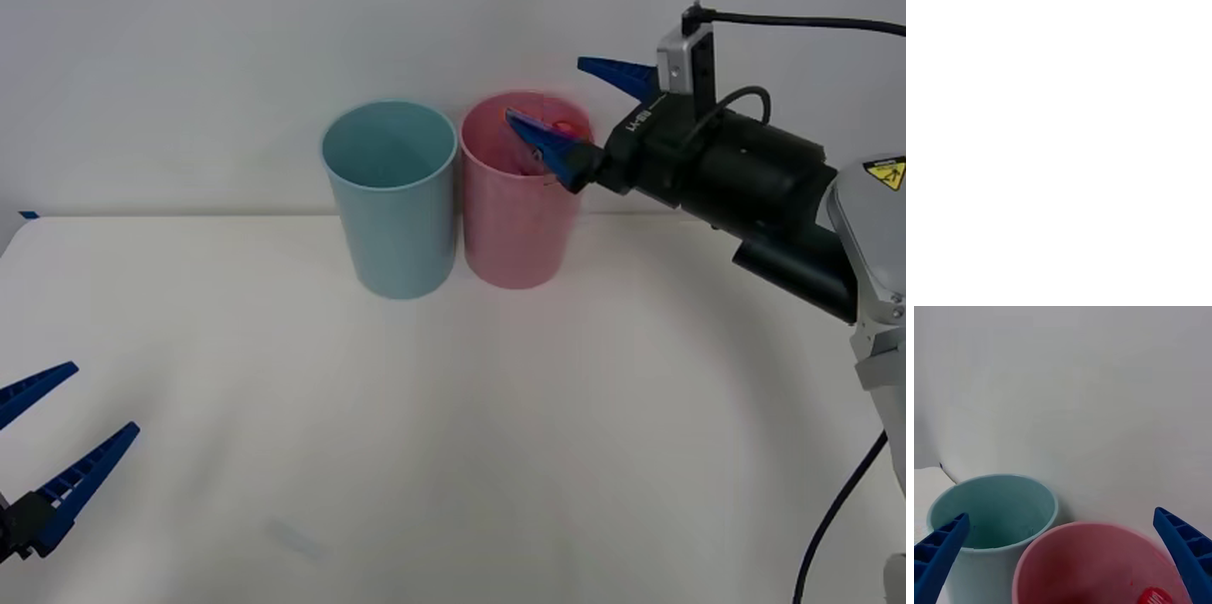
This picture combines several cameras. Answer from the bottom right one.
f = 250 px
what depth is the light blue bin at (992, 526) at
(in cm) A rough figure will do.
41 cm
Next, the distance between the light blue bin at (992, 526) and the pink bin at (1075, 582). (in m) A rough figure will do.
0.17 m
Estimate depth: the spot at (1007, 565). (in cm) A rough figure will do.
27 cm
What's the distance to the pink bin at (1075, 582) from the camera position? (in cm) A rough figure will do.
30 cm
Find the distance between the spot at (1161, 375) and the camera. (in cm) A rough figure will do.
22 cm
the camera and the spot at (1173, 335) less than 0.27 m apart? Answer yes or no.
yes
